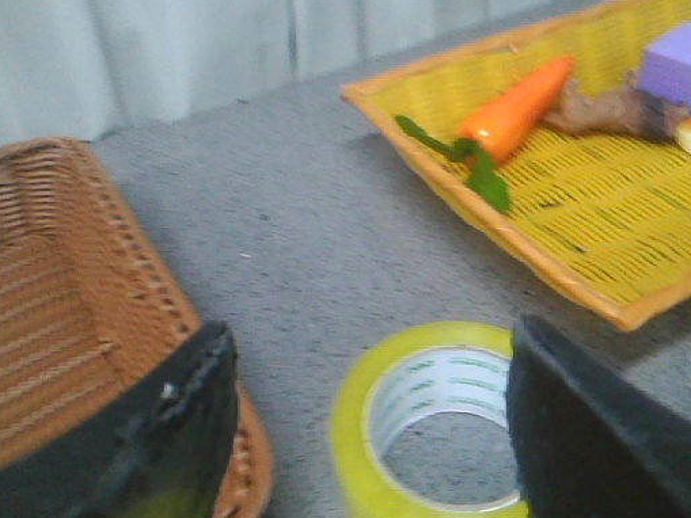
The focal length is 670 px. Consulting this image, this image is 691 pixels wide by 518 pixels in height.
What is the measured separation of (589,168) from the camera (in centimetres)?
48.6

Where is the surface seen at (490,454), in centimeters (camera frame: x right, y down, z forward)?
(7.1, 9.5, 33.5)

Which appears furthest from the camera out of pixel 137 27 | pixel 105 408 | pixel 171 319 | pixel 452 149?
pixel 137 27

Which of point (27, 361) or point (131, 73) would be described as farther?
point (131, 73)

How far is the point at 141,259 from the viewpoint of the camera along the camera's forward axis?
1.180 ft

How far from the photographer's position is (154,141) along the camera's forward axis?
0.583 metres

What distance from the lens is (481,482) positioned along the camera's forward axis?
32.5 cm

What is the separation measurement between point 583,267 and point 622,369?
70 millimetres

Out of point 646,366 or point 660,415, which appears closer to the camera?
point 660,415

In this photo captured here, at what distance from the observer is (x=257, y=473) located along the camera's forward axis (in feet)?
0.863

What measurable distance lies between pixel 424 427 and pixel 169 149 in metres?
0.343

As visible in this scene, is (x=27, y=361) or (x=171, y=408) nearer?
(x=171, y=408)

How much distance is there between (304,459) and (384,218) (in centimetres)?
18.8

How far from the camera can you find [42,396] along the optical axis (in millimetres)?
365

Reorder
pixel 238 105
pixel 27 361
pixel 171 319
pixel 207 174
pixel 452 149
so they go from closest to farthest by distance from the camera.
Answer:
1. pixel 171 319
2. pixel 27 361
3. pixel 452 149
4. pixel 207 174
5. pixel 238 105

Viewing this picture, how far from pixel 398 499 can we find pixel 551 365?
19.1 cm

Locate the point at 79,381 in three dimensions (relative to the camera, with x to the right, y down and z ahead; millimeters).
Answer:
(-142, 65, 371)

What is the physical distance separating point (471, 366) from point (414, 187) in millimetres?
197

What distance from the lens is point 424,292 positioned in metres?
0.414

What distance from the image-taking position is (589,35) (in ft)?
1.793

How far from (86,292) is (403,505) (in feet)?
0.801

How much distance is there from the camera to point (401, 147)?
42.0cm

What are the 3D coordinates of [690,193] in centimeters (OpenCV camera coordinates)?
(23.7, -4.5, 45.3)
